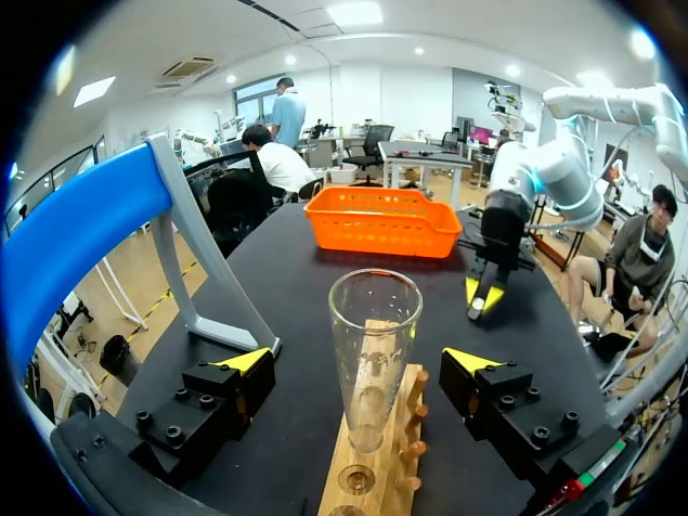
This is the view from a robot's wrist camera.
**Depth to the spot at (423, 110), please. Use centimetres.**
About 399.1cm.

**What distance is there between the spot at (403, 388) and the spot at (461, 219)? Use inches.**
About 20.0in.

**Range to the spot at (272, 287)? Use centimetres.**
About 37.3cm.

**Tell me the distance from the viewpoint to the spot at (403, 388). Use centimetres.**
About 20.4cm.

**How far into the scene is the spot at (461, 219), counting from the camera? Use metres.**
About 0.568m.

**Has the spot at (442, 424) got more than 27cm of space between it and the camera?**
No.

